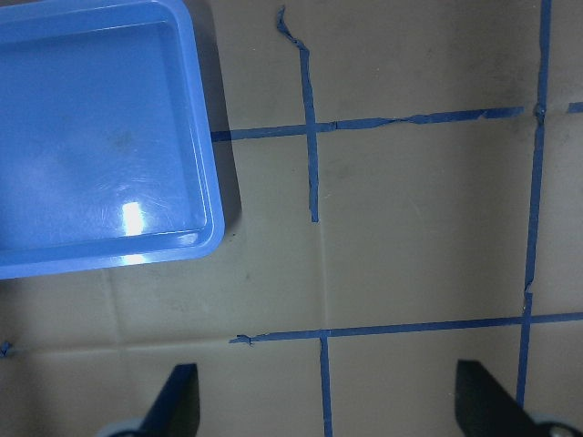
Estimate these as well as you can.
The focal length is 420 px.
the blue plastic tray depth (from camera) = 45.4 cm.
